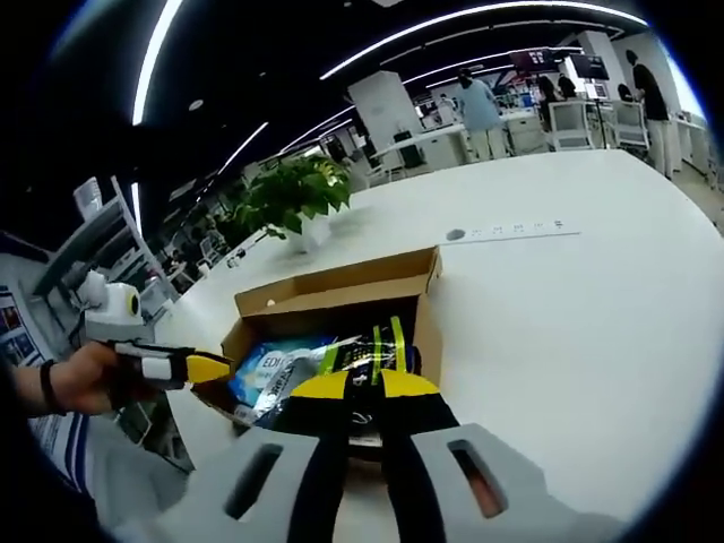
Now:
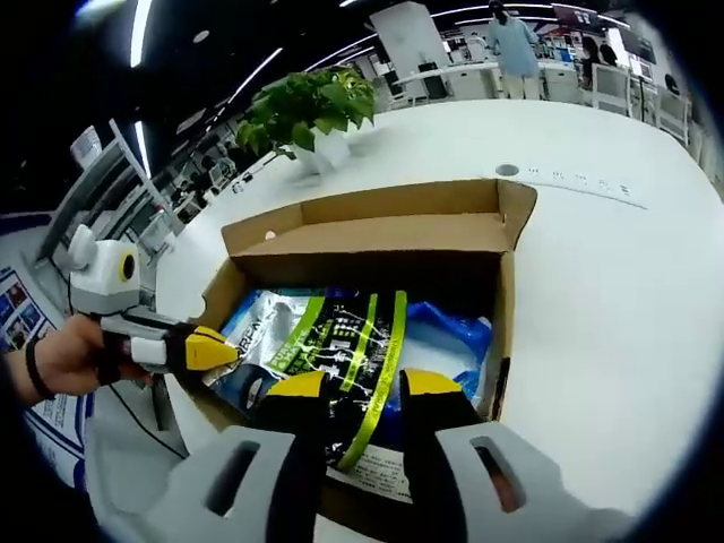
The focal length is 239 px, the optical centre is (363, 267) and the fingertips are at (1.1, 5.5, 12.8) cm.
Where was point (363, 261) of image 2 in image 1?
[338, 313]
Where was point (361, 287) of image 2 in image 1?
[338, 332]
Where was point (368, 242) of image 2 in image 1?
[341, 302]
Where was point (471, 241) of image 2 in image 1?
[402, 292]
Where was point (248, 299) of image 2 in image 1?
[256, 347]
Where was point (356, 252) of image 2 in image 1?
[332, 307]
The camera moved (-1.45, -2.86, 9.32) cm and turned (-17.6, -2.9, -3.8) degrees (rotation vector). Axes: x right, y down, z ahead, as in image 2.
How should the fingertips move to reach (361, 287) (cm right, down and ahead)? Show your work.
In image 1: (338, 332)
Lens distortion: small
Corrected for the turn = (338, 332) rotated by (17.6, 2.9, 3.8) degrees = (349, 256)
Parallax in y = 256 − 287 = -31 px
Pixels from centre = 256 − 267 = -11 px
Depth = (focal length × move down − pixels from centre × move ahead) / parallax = (239 × (-2.86) − (-11) × 9.32) / (-31) = (-683.54 − (-102.52)) / (-31) = -581.02 / (-31) = 18.7 cm
Right of the camera = (x − centre x) × depth / focal length = (361 − 363) × 18.7 / 239 = -0.2 cm
Down from the camera = (y − centre y) × depth / focal length = (287 − 267) × 18.7 / 239 = 1.6 cm
Offset = (right, down, depth) − fingertips = (-0.2, 1.6, 18.7) − (1.1, 5.5, 12.8) = (-1.3, -3.9, 5.9) cm
Between the fingers? no
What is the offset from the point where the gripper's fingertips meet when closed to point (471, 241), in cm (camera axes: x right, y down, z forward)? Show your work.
In image 1: (402, 292)
Lens distortion: too large to triangulate
Depth by eye ≈ 14.0 cm
Right of the camera ≈ 6.8 cm
Down from the camera ≈ -1.6 cm
Offset = (right, down, depth) − fingertips = (6.8, -1.6, 14.0) − (1.1, 5.5, 12.8) = (5.7, -7.1, 1.2) cm
Between the fingers? no
